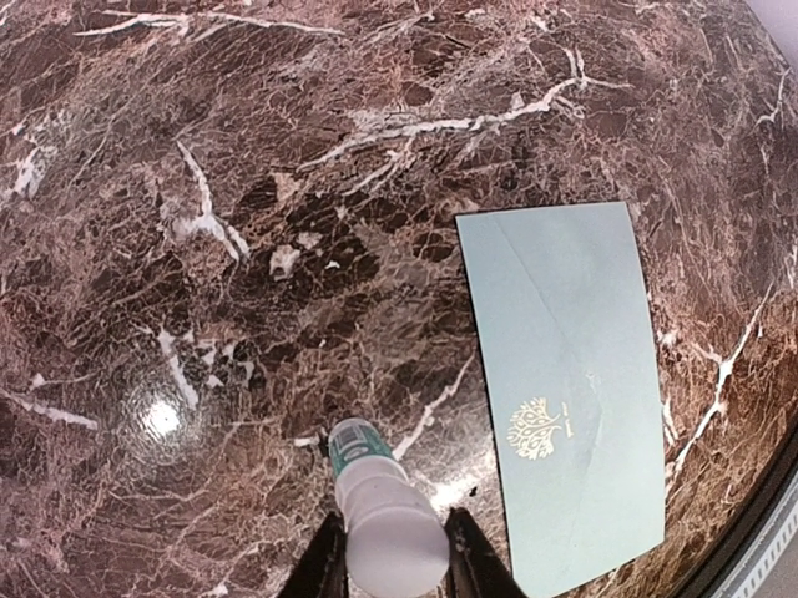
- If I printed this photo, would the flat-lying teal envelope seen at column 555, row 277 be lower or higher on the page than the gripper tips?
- In the photo, the flat-lying teal envelope seen at column 555, row 277 appears higher than the gripper tips.
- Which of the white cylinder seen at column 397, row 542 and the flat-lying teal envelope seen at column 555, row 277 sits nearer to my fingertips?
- It's the white cylinder.
